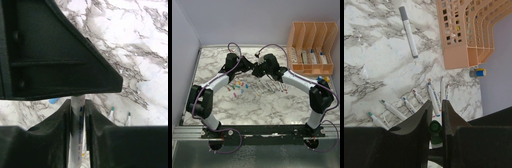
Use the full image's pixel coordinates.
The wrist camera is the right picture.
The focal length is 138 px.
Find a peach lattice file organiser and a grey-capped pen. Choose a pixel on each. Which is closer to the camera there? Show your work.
Peach lattice file organiser: pixel (463, 32), depth ≈ 41.0 cm
Grey-capped pen: pixel (408, 32), depth ≈ 33.2 cm
Depths: 33.2 < 41.0
Closer to the camera: grey-capped pen
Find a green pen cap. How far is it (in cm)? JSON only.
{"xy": [434, 127], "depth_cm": 11.8}
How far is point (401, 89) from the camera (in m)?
0.320
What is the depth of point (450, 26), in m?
0.431
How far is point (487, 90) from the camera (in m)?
0.763
